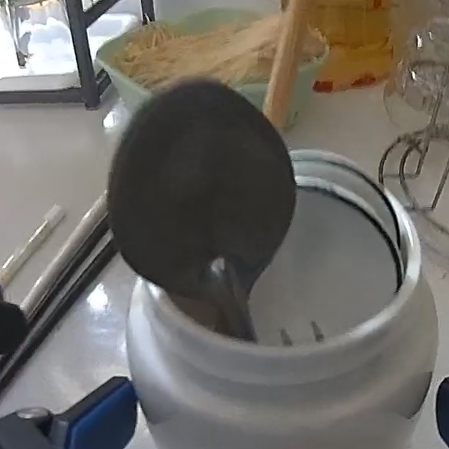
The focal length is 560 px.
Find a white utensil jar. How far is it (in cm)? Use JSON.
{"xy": [276, 439], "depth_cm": 10.8}
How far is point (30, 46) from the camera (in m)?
0.457
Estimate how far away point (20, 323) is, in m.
0.175
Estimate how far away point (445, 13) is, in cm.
30.4
